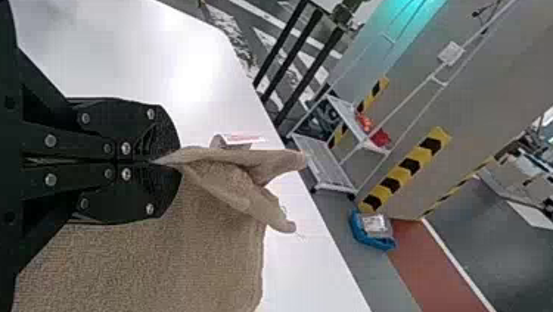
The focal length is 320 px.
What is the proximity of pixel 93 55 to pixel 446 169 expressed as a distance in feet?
7.640

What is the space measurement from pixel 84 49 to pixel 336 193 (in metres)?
2.009

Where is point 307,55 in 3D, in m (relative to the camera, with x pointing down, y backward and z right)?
(-1.597, -5.060, 0.495)

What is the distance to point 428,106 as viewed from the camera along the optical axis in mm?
1910

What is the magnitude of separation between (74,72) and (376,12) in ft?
8.934

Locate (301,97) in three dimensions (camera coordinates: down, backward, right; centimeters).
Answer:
(-61.1, -336.9, 26.7)

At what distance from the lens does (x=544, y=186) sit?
6573 mm

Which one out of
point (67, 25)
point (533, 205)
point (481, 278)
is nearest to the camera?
point (67, 25)

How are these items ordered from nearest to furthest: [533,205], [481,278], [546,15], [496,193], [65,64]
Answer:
[65,64] → [546,15] → [481,278] → [496,193] → [533,205]

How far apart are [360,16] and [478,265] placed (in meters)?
8.967

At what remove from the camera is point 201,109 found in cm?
57.3

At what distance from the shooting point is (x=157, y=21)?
75.9cm

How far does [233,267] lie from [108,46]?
0.480 metres

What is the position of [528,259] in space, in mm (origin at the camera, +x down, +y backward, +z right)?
(1265, -3719, 3064)

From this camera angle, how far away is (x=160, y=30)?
28.84 inches

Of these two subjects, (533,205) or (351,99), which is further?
(533,205)

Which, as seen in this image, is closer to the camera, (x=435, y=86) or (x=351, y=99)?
(x=435, y=86)

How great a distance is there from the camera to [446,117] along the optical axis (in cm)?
196.0

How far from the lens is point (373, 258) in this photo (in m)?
1.972

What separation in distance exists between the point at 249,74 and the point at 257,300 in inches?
118.88

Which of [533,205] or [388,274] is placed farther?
[533,205]

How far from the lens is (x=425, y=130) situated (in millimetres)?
2055

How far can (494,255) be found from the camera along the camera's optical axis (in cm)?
321.2
